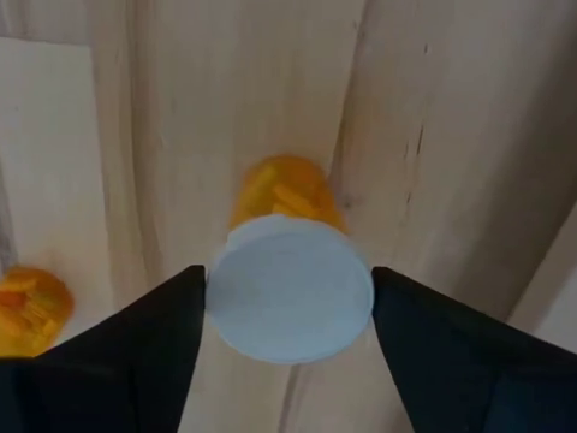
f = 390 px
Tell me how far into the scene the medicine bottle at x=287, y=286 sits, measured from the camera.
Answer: It's about 0.101 metres away.
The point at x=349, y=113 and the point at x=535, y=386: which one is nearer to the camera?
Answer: The point at x=535, y=386, I think.
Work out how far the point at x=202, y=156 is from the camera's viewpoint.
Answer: It's 0.154 metres away.
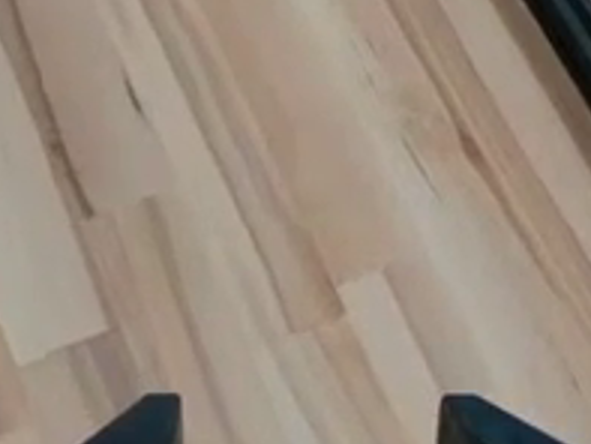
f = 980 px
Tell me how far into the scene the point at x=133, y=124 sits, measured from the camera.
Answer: It's about 0.444 metres away.
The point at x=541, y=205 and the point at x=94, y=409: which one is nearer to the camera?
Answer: The point at x=94, y=409, I think.
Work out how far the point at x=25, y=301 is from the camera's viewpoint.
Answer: It's 0.403 metres away.
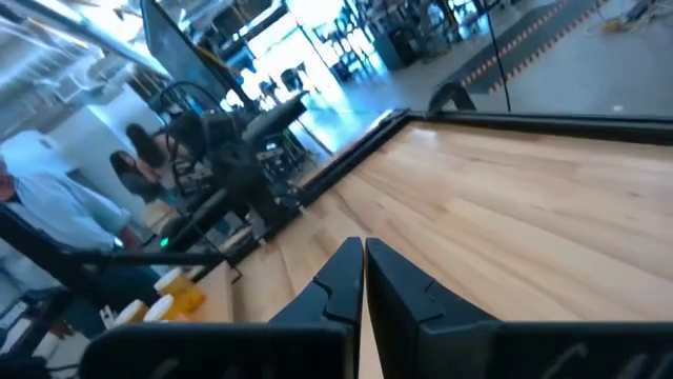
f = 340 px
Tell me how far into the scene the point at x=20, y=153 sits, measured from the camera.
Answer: It's about 3.629 metres away.
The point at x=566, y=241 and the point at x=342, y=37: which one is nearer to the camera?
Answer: The point at x=566, y=241, I think.
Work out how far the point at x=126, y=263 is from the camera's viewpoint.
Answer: It's 0.676 metres away.
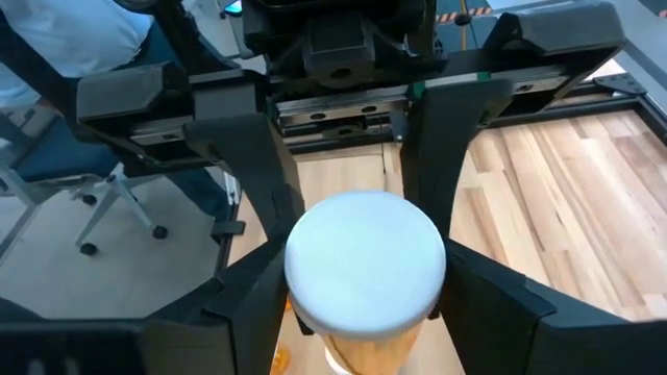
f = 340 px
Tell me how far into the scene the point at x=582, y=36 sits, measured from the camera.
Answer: It's about 0.103 metres away.
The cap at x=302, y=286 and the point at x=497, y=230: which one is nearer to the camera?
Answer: The cap at x=302, y=286, I think.
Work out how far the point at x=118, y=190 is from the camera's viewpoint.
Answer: It's 1.667 metres away.
